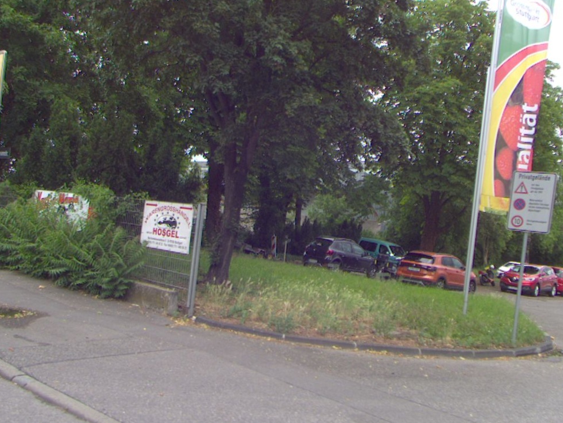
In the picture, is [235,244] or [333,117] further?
[235,244]

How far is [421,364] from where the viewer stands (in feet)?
24.6

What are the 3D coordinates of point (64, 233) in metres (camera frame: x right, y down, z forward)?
(-3.53, 0.35, 9.20)

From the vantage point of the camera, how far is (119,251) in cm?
943

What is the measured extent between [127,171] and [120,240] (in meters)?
2.94

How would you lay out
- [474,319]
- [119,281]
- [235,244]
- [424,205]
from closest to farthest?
[119,281] → [235,244] → [474,319] → [424,205]

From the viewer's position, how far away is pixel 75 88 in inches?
697

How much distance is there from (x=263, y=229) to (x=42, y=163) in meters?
18.1

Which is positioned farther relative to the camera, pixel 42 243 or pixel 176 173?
pixel 176 173

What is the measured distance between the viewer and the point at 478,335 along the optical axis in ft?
33.1

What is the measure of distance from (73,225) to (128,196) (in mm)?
1836

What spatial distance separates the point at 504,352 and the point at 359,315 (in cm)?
234

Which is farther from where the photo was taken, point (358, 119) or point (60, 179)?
point (60, 179)

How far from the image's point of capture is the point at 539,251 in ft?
199

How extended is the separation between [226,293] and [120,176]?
158 inches

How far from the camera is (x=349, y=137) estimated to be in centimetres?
955

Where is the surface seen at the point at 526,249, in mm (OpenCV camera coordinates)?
(24012, 3604, 55850)

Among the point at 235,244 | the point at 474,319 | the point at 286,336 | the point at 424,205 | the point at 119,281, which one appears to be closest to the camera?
the point at 286,336

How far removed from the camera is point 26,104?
49.9ft

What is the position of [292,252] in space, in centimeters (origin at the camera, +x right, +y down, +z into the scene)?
(64, 231, 3330)

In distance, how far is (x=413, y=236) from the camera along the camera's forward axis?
134 feet

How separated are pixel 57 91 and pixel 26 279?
755 cm

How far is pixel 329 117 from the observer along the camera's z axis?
906cm
